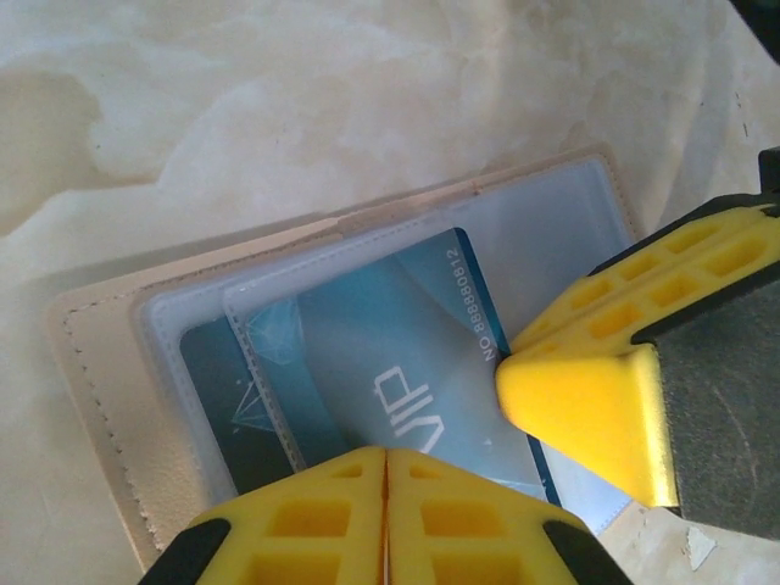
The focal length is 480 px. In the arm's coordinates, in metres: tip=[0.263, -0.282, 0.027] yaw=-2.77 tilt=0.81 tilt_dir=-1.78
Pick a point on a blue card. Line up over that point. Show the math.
Blue card: at (390, 366)
Spot straight below the gripper: (354, 462)
Error right in the picture ≈ 0.002 m
Error up in the picture ≈ 0.021 m
Picture right, in the arm's axes = (cos(yaw), sin(yaw)) = (cos(-2.77), sin(-2.77)) = (-0.932, -0.363)
Picture up, in the arm's axes = (-sin(yaw), cos(yaw)) = (0.363, -0.932)
Move = error right * picture right + error up * picture up = 0.002 * (-0.932, -0.363) + 0.021 * (0.363, -0.932) = (0.006, -0.020) m
Goal = tip + move = (0.263, -0.282) + (0.006, -0.020) = (0.269, -0.302) m
Length of the move = sqrt(0.006^2 + (-0.020)^2) = 0.021 m
Lined up already (within 0.02 m)? 0.021 >= 0.02, so no
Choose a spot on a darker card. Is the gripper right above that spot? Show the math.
Darker card: at (213, 378)
Spot straight below the gripper: (354, 462)
Error right in the picture ≈ -0.033 m
Error up in the picture ≈ 0.017 m
Picture right, in the arm's axes = (cos(yaw), sin(yaw)) = (cos(-2.77), sin(-2.77)) = (-0.932, -0.363)
Picture up, in the arm's axes = (-sin(yaw), cos(yaw)) = (0.363, -0.932)
Move = error right * picture right + error up * picture up = -0.033 * (-0.932, -0.363) + 0.017 * (0.363, -0.932) = (0.037, -0.004) m
Goal = tip + move = (0.263, -0.282) + (0.037, -0.004) = (0.300, -0.286) m
Length of the move = sqrt(0.037^2 + (-0.004)^2) = 0.037 m
Lined up (within 0.02 m)? 0.037 >= 0.02, so no
